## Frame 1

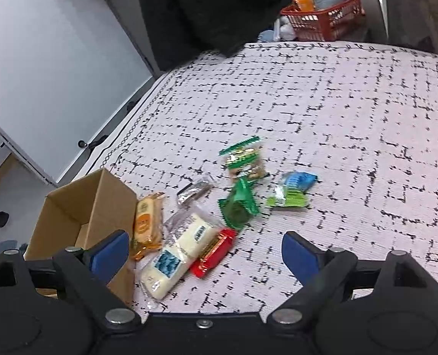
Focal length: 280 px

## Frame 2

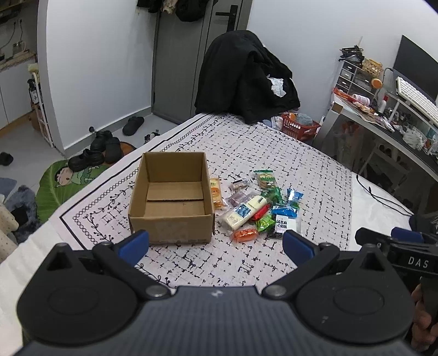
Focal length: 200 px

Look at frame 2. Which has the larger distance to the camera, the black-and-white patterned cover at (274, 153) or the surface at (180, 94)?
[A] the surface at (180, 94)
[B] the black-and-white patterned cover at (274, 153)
A
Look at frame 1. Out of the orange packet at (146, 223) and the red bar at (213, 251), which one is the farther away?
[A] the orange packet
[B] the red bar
A
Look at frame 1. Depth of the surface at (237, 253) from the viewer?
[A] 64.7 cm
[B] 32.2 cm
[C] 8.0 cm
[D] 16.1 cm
B
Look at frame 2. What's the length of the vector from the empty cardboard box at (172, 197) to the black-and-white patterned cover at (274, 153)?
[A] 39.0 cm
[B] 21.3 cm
A
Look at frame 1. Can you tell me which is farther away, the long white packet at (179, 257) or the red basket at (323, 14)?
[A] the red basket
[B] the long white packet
A
